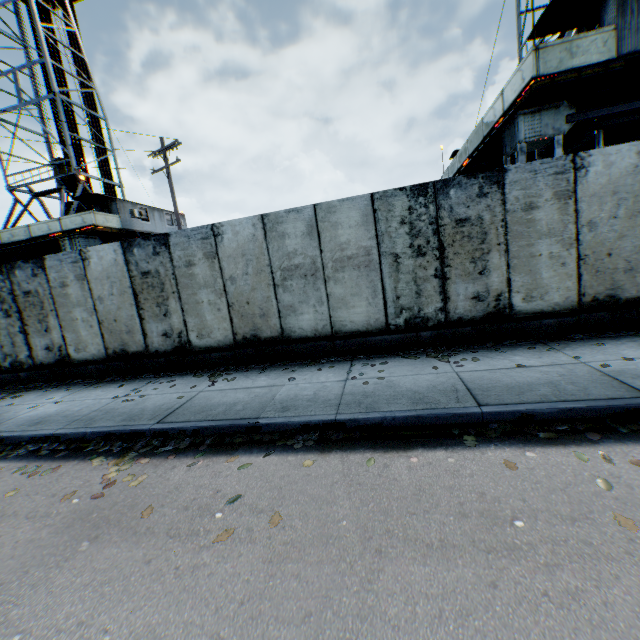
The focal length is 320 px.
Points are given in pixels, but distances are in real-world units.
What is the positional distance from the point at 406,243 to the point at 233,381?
4.63 metres

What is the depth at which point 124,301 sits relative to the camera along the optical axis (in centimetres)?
812

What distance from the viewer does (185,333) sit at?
7965mm

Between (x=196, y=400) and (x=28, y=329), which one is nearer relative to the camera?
(x=196, y=400)

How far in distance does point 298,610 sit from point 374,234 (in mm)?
6062

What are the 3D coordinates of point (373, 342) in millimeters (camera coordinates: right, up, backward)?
(1185, -499, -7090)

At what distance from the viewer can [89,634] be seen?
7.15ft

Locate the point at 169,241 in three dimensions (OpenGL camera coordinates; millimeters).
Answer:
(-3582, 1869, -7617)

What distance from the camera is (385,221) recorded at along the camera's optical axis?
665cm

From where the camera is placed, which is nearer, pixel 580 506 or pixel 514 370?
pixel 580 506

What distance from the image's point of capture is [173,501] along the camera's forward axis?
3445 mm

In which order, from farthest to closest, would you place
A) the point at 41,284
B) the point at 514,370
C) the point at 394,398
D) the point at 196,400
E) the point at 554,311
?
the point at 41,284 → the point at 554,311 → the point at 196,400 → the point at 514,370 → the point at 394,398

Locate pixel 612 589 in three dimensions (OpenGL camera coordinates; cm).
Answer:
(181, -167, -198)

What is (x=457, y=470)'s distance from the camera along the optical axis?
327 cm

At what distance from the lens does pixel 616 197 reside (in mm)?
5844

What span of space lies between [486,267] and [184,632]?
682 cm

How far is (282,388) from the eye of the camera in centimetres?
587

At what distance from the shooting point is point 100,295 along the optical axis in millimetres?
8227

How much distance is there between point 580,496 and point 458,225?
5.04m

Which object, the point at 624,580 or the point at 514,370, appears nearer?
the point at 624,580

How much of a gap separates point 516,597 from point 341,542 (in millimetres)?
1222

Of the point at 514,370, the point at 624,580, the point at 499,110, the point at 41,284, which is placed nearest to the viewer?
the point at 624,580

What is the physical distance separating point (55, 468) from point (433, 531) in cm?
509
